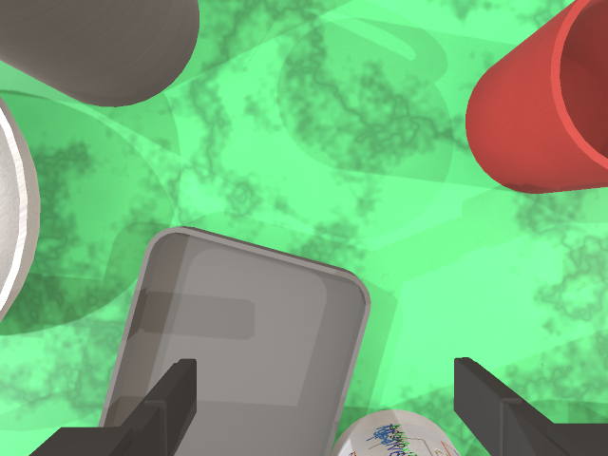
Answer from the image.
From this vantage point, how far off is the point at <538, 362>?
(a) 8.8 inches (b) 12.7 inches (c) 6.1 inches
a
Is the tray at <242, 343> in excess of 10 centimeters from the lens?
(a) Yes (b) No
a
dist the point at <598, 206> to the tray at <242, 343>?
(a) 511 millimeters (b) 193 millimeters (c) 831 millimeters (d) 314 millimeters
b
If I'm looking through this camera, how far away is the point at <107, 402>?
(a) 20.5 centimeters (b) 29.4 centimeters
a
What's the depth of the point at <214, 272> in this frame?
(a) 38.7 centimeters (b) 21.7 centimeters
b
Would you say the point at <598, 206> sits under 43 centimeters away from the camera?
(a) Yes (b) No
a
